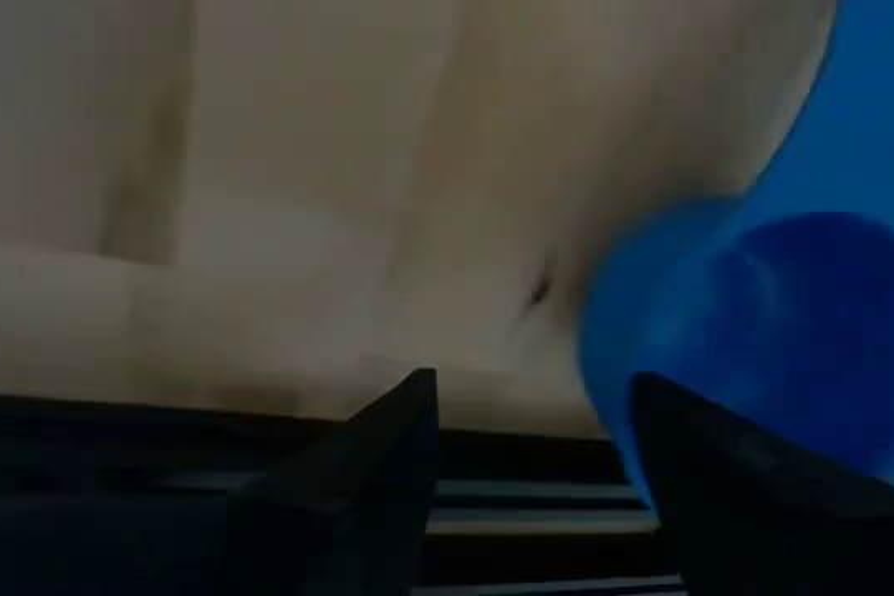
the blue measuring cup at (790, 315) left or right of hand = right
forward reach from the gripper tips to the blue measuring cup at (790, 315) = 0.047 m
